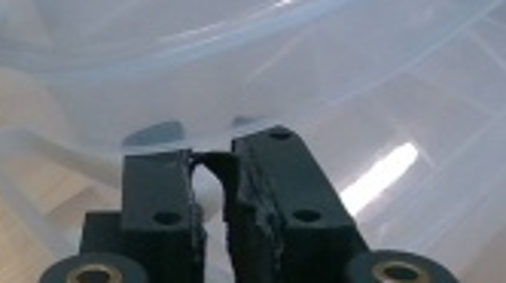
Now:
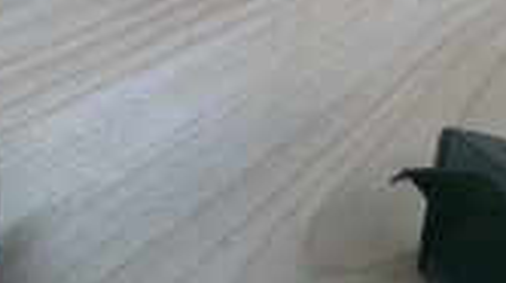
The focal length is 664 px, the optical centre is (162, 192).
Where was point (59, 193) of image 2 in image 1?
out of view
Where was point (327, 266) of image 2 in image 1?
out of view
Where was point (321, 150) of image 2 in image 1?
out of view
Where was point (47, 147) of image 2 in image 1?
out of view
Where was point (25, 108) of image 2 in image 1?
out of view
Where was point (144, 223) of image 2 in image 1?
out of view
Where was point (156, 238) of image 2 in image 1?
out of view
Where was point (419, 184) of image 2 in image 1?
on the gripper
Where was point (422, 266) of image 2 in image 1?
on the gripper
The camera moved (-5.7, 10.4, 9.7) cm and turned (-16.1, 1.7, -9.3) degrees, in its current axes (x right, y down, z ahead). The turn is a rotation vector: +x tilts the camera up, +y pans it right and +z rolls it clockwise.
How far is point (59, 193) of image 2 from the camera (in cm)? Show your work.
Match in image 1: out of view, so can't triangulate
Depth: about 11.1 cm
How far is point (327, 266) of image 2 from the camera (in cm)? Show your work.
Match in image 1: out of view, so can't triangulate
Depth: about 10.6 cm
